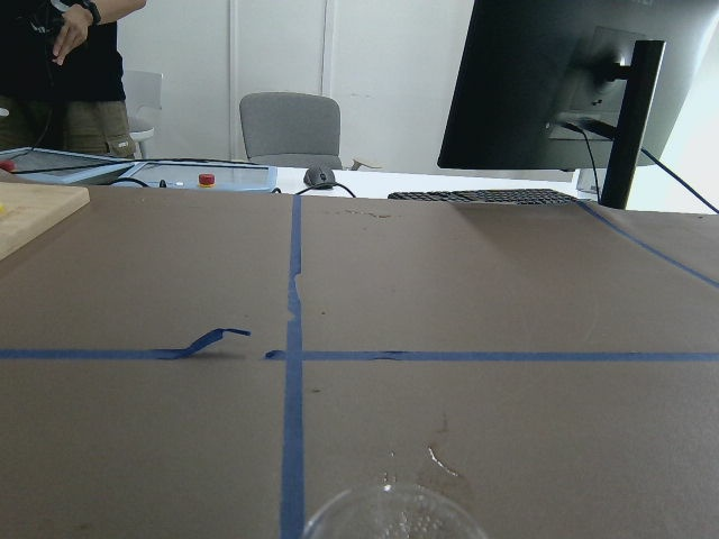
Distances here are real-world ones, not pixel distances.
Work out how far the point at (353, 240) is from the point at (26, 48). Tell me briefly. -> 134 cm or so.
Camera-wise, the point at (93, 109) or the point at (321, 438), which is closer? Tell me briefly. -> Going with the point at (321, 438).
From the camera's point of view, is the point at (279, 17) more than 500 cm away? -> no
